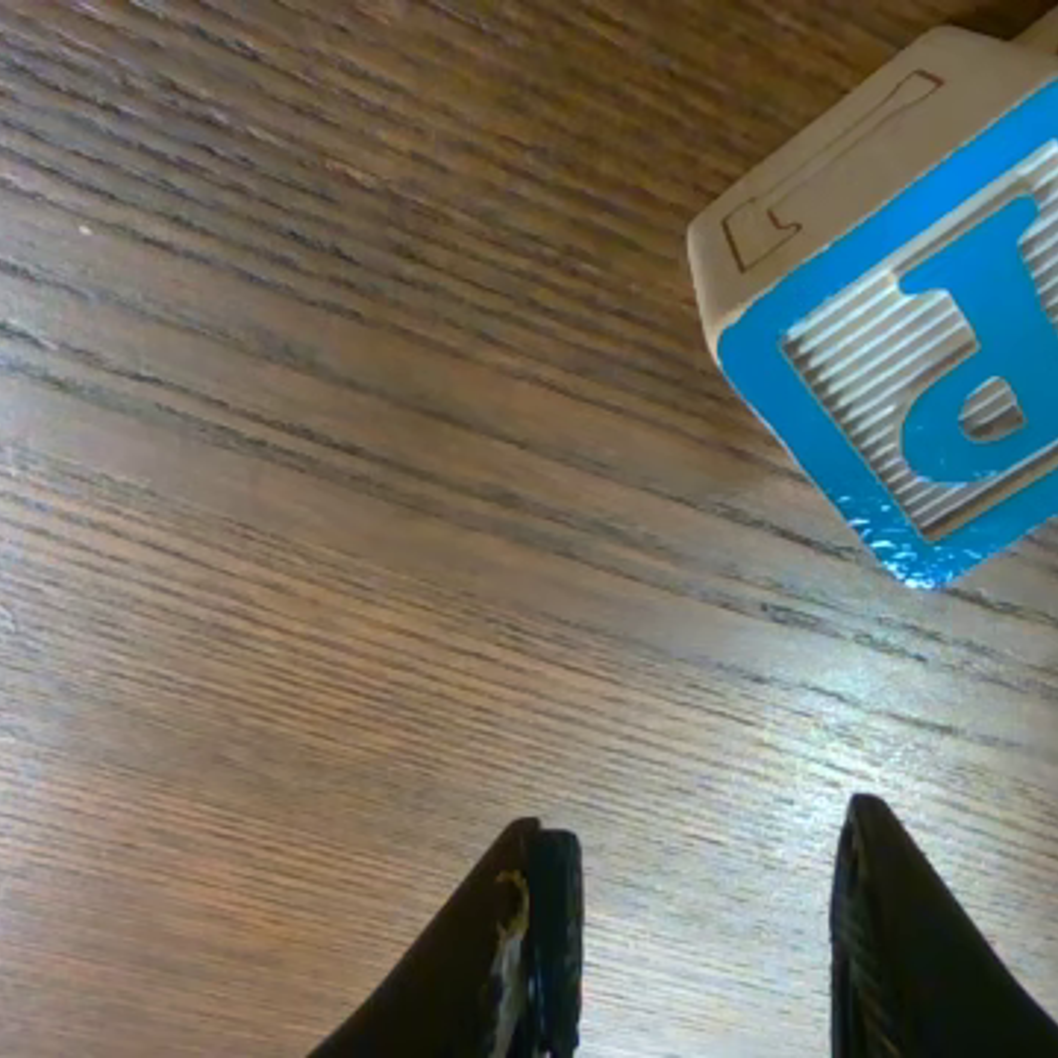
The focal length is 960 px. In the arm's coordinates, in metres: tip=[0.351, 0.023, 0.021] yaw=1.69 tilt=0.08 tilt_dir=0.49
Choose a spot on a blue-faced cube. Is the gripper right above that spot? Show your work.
Blue-faced cube: at (959, 333)
Where the gripper would land: (655, 666)
Gap right in the image ~ 0.021 m
Gap up in the image ~ 0.055 m
Image right, in the arm's axes = (cos(yaw), sin(yaw)) = (cos(1.69), sin(1.69)) = (-0.119, 0.993)
Image up, in the arm's axes = (-sin(yaw), cos(yaw)) = (-0.993, -0.119)
Move = gap right * image right + gap up * image up = 0.021 * (-0.119, 0.993) + 0.055 * (-0.993, -0.119) = (-0.057, 0.014) m
Goal = tip + move = (0.351, 0.023) + (-0.057, 0.014) = (0.294, 0.037) m
Distance to move = sqrt((-0.057)**2 + 0.014**2) = 0.059 m
Lined up (within 0.02 m)? 0.059 >= 0.02, so no
